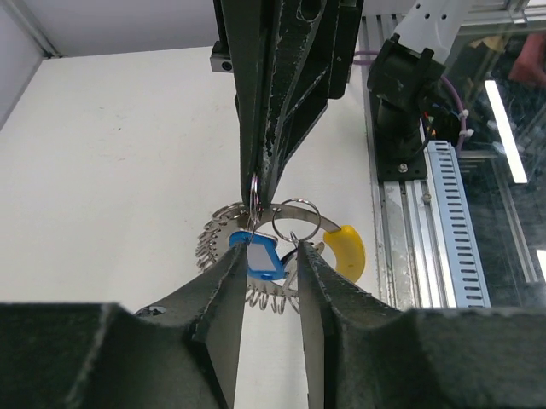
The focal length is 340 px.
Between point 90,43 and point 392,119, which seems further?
point 90,43

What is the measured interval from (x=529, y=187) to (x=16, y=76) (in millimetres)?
977

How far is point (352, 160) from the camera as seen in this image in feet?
1.686

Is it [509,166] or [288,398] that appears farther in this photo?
[509,166]

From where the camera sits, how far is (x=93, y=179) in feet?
1.841

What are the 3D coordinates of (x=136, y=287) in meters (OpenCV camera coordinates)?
(-0.187, 0.109, 0.457)

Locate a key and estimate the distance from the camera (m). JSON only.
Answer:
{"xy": [263, 258], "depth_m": 0.173}

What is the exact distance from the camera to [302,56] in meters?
0.130

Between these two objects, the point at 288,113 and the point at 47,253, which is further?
the point at 47,253

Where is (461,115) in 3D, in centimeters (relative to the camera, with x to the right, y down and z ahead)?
(29.7, -14.6, 52.2)

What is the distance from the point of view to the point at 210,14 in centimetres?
69.6

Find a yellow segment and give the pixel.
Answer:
(345, 251)

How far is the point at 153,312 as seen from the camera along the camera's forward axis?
2.83 inches

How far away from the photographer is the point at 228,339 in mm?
91

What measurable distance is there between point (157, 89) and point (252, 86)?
0.593m

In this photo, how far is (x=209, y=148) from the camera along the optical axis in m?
0.562

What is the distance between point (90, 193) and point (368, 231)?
1.460ft

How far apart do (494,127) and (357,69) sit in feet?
0.811

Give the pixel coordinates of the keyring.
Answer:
(217, 237)

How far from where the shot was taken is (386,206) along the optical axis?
472 mm
